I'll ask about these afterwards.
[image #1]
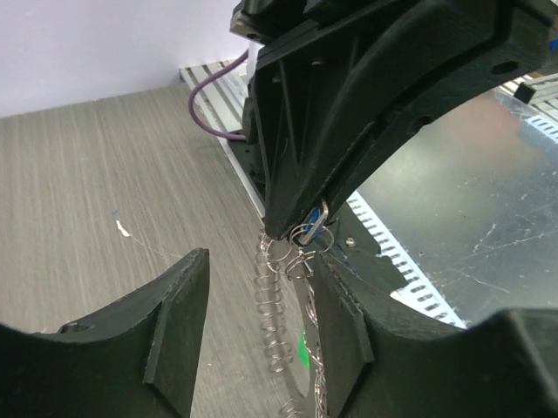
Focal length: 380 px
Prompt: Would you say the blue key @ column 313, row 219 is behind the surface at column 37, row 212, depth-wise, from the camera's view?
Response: No

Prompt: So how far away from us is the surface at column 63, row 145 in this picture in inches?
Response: Roughly 20.0 inches

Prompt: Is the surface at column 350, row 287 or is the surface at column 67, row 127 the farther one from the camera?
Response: The surface at column 67, row 127

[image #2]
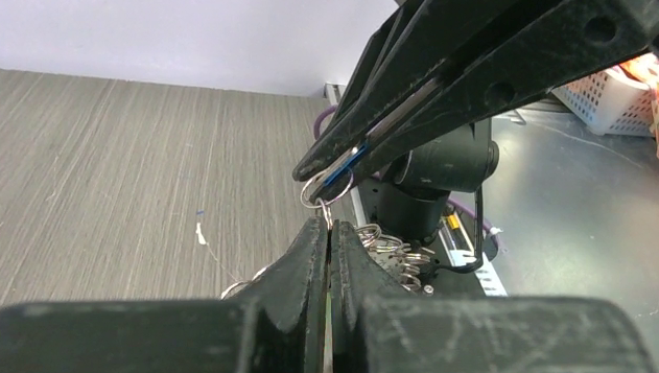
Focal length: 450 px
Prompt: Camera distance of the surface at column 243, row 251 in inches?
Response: Roughly 16.1 inches

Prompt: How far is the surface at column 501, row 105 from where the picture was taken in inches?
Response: Roughly 5.6 inches

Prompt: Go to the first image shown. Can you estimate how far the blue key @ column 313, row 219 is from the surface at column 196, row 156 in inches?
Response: Roughly 14.8 inches

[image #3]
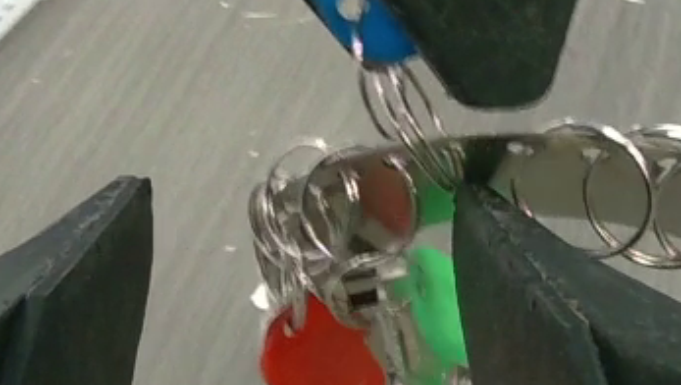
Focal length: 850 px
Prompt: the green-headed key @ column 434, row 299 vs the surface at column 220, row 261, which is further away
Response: The surface at column 220, row 261

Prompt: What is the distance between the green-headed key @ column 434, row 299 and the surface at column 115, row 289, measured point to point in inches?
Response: Roughly 2.5 inches

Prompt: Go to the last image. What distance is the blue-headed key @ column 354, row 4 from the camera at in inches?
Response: Roughly 4.1 inches

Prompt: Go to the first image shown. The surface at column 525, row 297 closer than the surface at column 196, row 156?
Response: Yes

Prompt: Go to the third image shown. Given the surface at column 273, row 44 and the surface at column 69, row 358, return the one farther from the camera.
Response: The surface at column 273, row 44

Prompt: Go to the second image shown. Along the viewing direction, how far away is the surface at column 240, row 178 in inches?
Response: Roughly 19.3 inches

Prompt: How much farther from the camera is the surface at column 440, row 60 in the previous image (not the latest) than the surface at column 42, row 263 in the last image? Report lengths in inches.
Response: 1.5 inches

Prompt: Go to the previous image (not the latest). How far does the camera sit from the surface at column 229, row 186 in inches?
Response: Roughly 18.7 inches

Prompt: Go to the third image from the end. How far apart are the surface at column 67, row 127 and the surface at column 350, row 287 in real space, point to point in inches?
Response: Roughly 22.2 inches

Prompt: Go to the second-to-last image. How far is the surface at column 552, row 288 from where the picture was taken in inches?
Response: Roughly 17.0 inches

